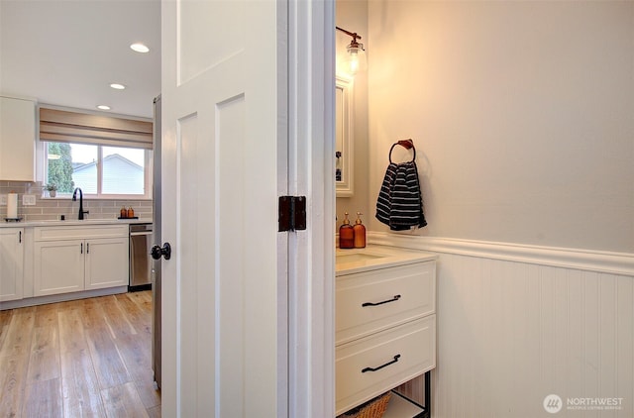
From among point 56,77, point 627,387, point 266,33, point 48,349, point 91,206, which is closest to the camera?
point 266,33

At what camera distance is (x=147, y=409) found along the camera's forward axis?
1760 millimetres

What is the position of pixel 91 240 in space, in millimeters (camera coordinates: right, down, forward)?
(-2557, 354, 3750)

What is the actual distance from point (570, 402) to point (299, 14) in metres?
1.61

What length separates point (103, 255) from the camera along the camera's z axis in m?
3.83

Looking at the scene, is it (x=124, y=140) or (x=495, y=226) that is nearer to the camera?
(x=495, y=226)

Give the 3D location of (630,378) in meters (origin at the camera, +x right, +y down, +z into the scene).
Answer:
(1.06, 0.58, 1.12)

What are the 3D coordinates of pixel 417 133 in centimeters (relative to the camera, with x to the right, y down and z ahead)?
(53, -40, 174)

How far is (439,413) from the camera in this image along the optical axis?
1.63 m

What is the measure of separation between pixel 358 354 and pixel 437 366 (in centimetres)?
65

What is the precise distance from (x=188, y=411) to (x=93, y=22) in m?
2.46

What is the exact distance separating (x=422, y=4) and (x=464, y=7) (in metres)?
0.25

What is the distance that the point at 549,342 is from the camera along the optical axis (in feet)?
4.26

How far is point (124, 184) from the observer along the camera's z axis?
448 centimetres

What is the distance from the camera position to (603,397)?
1.17 meters

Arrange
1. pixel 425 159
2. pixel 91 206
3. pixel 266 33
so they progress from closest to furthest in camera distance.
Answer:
pixel 266 33
pixel 425 159
pixel 91 206

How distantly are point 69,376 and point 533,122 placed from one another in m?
2.88

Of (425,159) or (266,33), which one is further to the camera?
(425,159)

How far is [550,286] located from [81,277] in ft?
14.2

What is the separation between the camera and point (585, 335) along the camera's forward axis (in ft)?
3.96

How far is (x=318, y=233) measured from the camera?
81cm

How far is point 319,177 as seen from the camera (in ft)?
2.67

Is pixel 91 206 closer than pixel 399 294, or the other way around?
pixel 399 294
